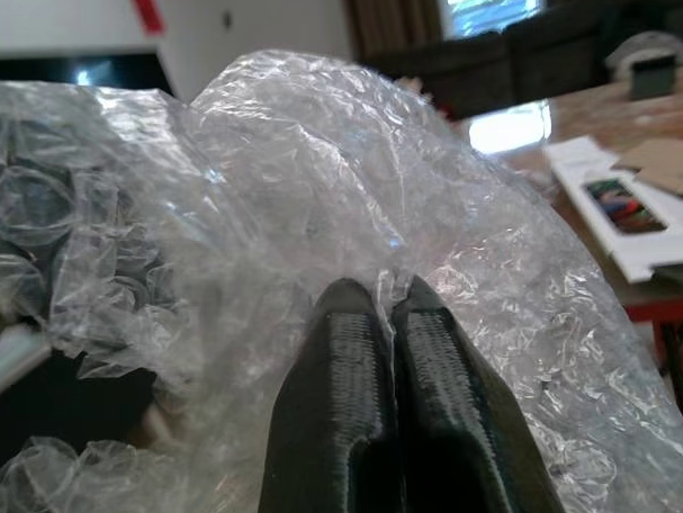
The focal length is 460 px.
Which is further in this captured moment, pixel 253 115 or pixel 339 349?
pixel 253 115

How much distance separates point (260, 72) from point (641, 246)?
307mm

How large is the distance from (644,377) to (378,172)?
7.6 cm

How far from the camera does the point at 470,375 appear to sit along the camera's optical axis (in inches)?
2.46

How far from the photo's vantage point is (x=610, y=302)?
110 mm

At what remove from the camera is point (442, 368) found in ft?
0.209

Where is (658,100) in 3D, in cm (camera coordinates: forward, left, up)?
(76.5, -53.3, 26.2)

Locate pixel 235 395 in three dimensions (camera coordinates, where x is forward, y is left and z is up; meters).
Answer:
(0.104, 0.024, -0.032)

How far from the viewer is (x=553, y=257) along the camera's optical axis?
4.75 inches

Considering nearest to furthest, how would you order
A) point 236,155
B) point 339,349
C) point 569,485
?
point 339,349 < point 569,485 < point 236,155

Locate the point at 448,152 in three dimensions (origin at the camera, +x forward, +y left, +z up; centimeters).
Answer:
(13.5, -3.1, 3.1)

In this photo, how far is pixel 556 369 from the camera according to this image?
0.102m

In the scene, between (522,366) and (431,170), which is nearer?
(522,366)

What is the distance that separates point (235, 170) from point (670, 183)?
42.1 cm

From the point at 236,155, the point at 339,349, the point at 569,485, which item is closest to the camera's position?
the point at 339,349

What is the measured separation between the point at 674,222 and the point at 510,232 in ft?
0.973

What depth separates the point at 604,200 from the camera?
1.341 ft

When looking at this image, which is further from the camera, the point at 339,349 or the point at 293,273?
the point at 293,273

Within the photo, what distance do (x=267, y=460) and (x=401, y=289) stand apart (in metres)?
0.040

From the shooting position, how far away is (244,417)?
0.103m

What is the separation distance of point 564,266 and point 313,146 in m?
0.072

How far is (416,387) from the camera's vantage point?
6.4 cm

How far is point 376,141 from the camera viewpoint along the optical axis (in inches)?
4.95
